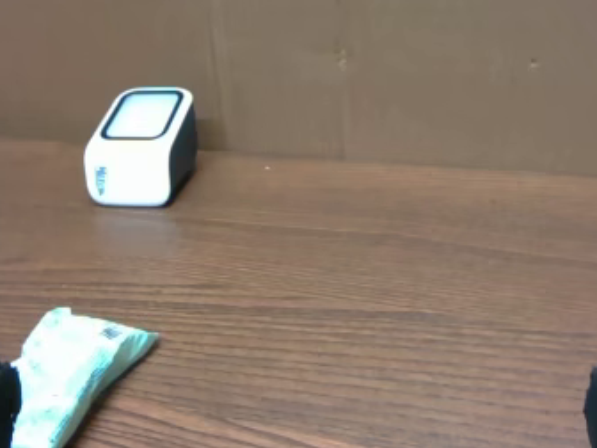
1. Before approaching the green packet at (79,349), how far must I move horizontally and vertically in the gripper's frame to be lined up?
left by 0.143 meters, then down by 0.169 meters
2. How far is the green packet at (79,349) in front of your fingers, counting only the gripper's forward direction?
0.199 meters
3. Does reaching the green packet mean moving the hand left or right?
left
